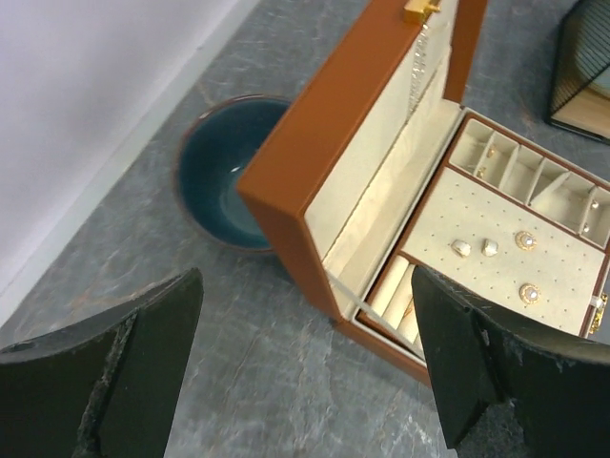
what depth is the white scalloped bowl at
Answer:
I can't tell, because I don't see any white scalloped bowl.
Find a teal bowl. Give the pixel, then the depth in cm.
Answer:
(224, 181), 34.8 cm
